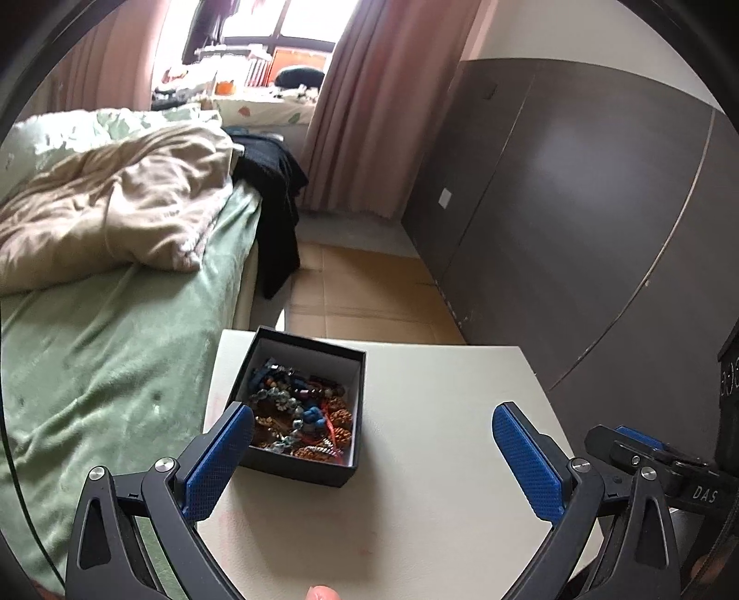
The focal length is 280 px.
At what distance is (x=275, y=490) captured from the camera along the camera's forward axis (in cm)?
20.0

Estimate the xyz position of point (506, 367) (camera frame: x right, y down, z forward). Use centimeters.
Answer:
(20.3, 7.0, 39.2)

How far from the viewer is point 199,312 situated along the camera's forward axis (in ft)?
1.033

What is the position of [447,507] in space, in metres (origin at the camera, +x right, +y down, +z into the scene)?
(0.073, 0.180, 0.227)

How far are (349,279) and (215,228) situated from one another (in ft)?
2.630

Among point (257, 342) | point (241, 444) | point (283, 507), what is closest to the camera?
point (241, 444)

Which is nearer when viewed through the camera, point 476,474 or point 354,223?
point 476,474

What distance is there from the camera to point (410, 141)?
1.333 metres

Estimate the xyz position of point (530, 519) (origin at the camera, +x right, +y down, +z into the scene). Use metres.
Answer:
(0.176, 0.222, 0.222)

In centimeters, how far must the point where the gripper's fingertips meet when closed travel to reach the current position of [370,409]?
17.0

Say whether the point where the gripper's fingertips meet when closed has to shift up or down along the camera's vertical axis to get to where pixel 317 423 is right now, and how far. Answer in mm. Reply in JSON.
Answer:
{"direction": "down", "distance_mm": 52}

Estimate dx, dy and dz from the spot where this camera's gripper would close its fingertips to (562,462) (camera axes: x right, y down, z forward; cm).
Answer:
(5.8, 0.9, -6.6)

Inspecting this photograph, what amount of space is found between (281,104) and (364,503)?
1.728 meters

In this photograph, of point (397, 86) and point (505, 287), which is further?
point (397, 86)

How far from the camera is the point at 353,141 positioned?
131.1 cm

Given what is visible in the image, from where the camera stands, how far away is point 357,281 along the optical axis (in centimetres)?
122.5

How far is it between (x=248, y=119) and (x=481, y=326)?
1588mm

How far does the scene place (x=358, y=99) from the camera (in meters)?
1.130

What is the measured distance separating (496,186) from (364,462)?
1084 mm

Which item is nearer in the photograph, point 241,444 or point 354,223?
point 241,444

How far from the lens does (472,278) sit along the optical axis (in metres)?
1.101

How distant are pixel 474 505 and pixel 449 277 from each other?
1137 mm

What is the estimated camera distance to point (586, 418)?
0.558 m

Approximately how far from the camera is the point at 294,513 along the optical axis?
0.192 meters

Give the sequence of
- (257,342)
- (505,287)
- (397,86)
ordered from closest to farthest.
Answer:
(257,342) < (505,287) < (397,86)

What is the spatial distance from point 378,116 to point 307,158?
1.455ft

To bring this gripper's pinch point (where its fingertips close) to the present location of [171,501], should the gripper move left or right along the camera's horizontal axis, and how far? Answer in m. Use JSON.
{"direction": "left", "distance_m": 0.051}
